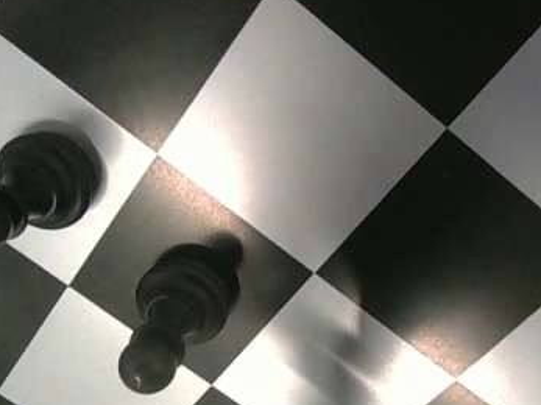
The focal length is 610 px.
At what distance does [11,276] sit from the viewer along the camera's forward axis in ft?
0.369

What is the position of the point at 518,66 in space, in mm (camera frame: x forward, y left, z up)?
(83, -34, 19)

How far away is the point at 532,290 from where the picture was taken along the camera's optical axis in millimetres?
94

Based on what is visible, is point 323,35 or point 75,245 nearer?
point 323,35

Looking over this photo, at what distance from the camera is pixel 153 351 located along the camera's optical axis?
8.6 centimetres

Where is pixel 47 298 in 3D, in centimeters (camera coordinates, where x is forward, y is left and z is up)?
(11.3, 4.0, -1.8)

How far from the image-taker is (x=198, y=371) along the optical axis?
0.369ft

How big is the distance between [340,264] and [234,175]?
2.2 cm

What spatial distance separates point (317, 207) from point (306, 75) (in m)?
0.020

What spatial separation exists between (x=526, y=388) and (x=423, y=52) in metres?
0.060

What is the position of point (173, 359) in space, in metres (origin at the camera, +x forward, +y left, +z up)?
(0.087, 0.014, -0.023)

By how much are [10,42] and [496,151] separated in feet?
0.244

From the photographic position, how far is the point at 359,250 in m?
0.097

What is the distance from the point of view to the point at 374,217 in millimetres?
95

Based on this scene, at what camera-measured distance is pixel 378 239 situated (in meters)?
0.096

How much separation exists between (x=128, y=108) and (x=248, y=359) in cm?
4.8

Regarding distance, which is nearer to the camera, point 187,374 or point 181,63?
point 181,63

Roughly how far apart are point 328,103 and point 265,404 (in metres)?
0.057

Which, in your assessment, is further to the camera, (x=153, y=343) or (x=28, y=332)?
(x=28, y=332)

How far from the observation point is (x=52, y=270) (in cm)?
11.0

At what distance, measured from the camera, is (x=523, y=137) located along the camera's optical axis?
86 mm
